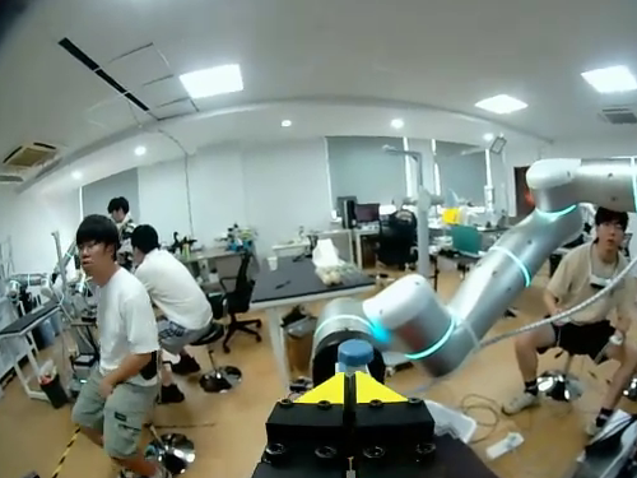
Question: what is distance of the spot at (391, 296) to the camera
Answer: roughly 1.3 ft

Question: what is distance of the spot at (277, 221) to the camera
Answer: roughly 15.9 ft

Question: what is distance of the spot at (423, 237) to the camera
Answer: roughly 6.8 ft

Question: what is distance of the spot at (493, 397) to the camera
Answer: roughly 4.0 ft

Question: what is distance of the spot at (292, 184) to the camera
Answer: roughly 16.0 ft

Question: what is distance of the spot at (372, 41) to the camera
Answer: roughly 6.2 ft

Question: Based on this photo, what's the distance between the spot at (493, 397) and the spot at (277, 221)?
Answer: roughly 14.0 ft

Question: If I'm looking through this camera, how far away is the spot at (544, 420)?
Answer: roughly 2.8 ft

